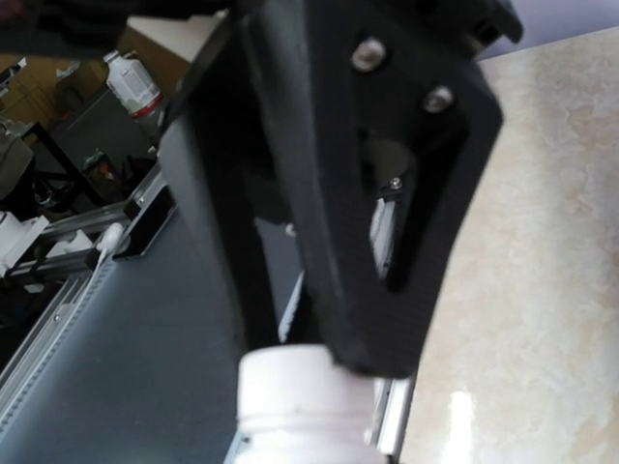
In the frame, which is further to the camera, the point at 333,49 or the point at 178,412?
the point at 178,412

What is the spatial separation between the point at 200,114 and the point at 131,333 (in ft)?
1.510

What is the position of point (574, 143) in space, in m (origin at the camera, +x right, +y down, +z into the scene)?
(0.248, -0.081, 0.415)

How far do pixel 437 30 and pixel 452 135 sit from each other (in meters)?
0.026

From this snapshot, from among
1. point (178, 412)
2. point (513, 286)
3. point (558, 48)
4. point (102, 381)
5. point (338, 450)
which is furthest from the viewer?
point (558, 48)

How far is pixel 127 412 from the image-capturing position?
1.417 feet

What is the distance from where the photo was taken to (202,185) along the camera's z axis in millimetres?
111

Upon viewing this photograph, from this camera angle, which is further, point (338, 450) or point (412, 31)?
point (412, 31)

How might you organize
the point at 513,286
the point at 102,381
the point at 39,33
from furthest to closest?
the point at 102,381 → the point at 513,286 → the point at 39,33

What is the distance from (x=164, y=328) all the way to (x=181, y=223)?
0.195 meters

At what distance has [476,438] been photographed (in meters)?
0.271

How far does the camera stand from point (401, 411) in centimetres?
31.0

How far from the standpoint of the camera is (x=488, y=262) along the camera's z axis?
14.42 inches

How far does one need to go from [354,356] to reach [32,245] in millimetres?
803

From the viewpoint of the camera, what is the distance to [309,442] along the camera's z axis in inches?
2.96

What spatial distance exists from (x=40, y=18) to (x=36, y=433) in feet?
1.684

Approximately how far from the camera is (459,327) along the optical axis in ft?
1.107

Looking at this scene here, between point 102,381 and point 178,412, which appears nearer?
point 178,412

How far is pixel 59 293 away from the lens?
0.675 metres

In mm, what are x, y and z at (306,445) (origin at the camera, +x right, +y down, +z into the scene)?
(0, 34, 75)

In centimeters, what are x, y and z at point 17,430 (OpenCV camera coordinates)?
(-32.6, 22.6, 49.2)

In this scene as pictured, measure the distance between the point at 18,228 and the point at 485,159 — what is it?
2.626 ft

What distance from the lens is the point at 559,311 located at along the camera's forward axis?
0.304 m
